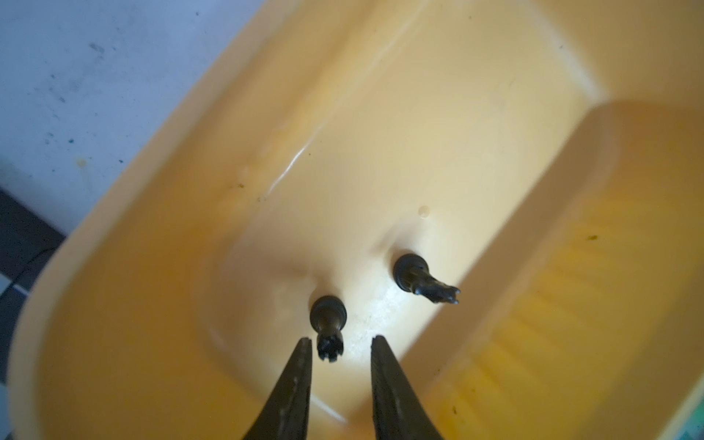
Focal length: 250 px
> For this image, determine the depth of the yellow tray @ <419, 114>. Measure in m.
Roughly 0.122 m.
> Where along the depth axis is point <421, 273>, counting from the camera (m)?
0.115 m or so.
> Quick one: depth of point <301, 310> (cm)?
Maybe 12.1 cm.
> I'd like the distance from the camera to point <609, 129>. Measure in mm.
Roughly 135 mm.
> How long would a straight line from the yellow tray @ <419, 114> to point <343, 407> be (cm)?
~14.4 cm
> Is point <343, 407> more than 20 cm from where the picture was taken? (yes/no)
No
